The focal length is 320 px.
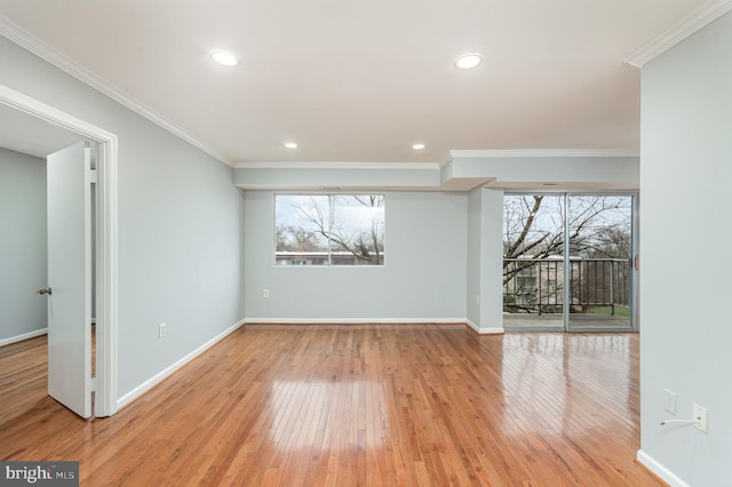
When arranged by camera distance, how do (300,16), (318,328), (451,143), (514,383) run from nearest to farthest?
(300,16) < (514,383) < (451,143) < (318,328)

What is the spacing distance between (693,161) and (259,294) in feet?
16.0

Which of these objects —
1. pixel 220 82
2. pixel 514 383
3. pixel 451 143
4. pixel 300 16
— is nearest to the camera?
pixel 300 16

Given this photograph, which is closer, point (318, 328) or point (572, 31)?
point (572, 31)

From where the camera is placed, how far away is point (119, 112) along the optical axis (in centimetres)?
239

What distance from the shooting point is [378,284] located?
496 centimetres

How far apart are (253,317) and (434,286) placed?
2.87 metres

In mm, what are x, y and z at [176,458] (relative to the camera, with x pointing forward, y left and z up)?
(1848, 1106, -1259)

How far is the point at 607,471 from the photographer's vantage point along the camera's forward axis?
5.79 feet

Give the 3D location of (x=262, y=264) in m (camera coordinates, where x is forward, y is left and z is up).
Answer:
(4.95, 1.62, -0.33)

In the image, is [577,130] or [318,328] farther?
[318,328]

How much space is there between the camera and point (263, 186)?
15.1 feet

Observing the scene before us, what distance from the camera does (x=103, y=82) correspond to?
2188mm

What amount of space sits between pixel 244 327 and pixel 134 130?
3.11 meters

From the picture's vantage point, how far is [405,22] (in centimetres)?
157

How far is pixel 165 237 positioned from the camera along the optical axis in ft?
9.70

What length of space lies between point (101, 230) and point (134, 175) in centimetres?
52

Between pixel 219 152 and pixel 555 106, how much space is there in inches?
143

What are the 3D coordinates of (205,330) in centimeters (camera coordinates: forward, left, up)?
(374, 190, -104)

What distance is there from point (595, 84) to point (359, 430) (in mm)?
2896

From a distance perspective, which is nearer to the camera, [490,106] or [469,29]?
[469,29]

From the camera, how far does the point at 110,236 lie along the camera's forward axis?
2307mm

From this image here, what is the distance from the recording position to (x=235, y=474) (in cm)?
171
